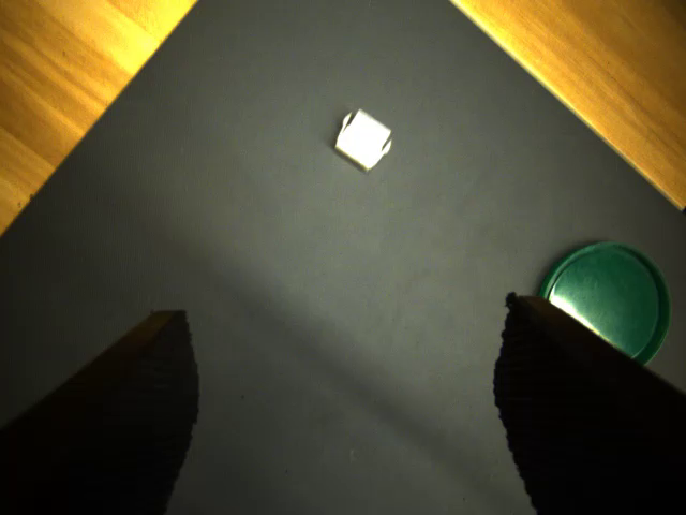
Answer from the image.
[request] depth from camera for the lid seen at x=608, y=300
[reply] approximately 33.9 cm
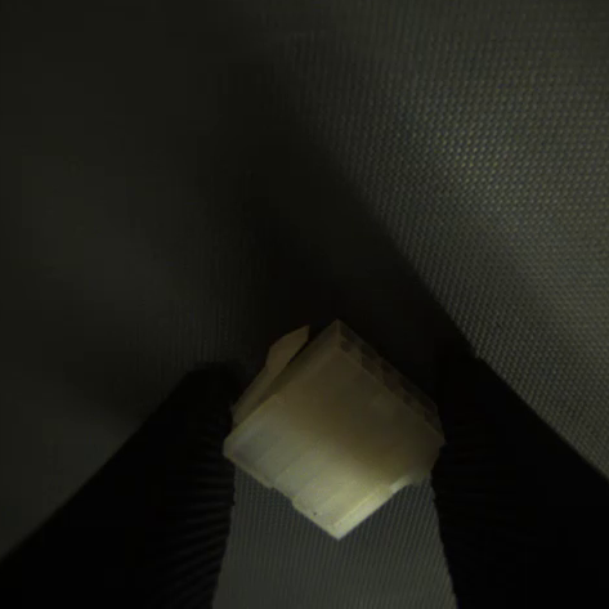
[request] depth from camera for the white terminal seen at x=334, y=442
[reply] approximately 11.7 cm
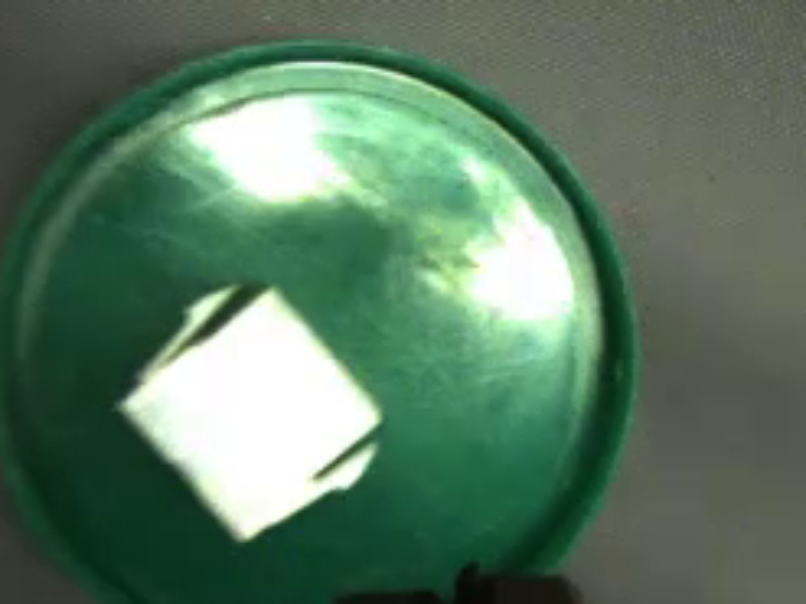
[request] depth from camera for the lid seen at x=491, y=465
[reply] approximately 21.1 cm
